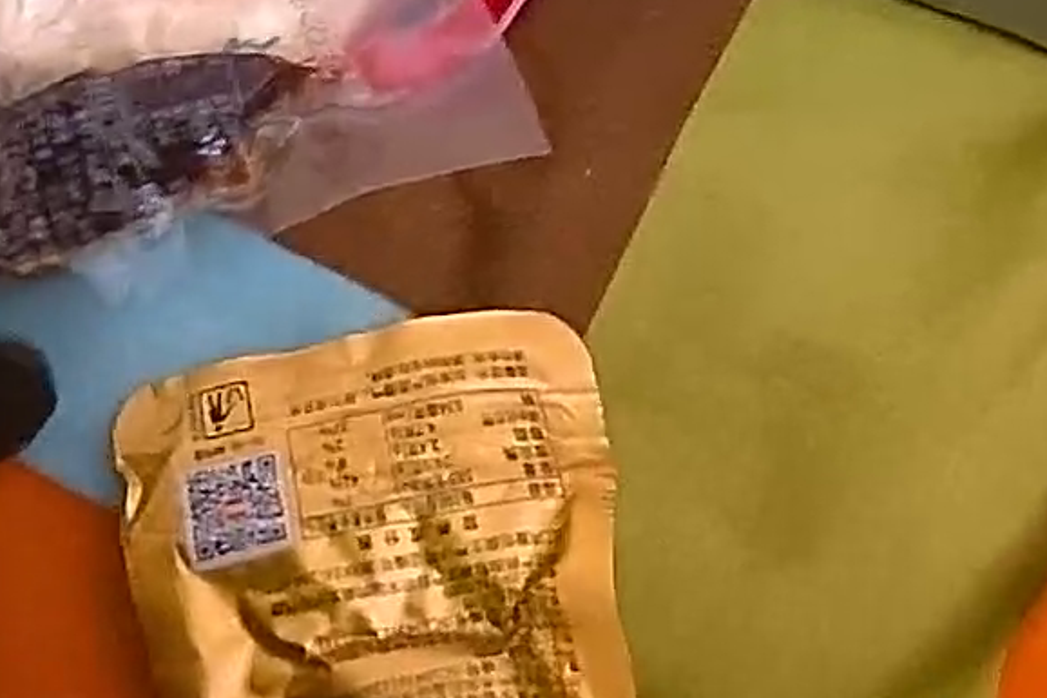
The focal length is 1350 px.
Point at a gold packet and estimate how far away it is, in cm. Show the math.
Pixel: (374, 524)
Edges: (158, 682), (619, 624)
Size in pixels = sqrt((619 - 158)^2 + (682 - 624)^2) = 465 px
Actual size ≈ 5.1 cm
Depth = focal length * actual size / size in pixels = 1350 * 5.1 / 465 = 14.8 cm
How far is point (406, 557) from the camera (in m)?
0.143
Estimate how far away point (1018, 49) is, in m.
0.192
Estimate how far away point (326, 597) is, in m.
0.142
